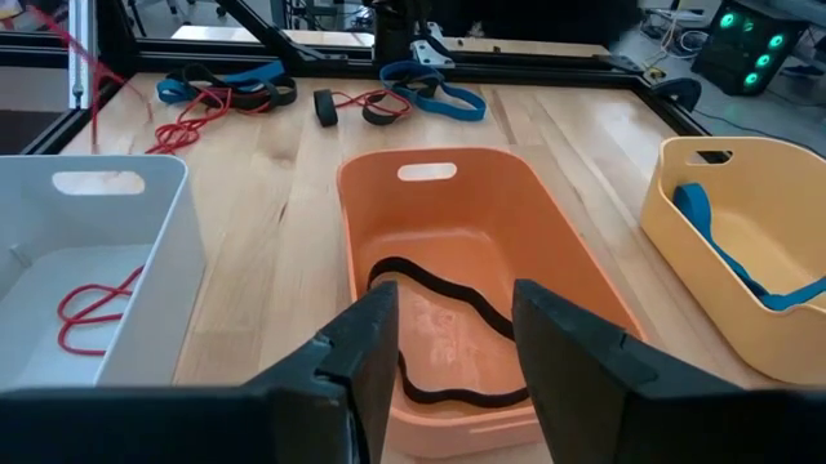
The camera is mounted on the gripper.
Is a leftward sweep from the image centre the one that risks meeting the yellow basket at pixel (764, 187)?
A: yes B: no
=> B: no
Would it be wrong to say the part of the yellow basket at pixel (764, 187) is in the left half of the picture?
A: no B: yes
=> B: yes
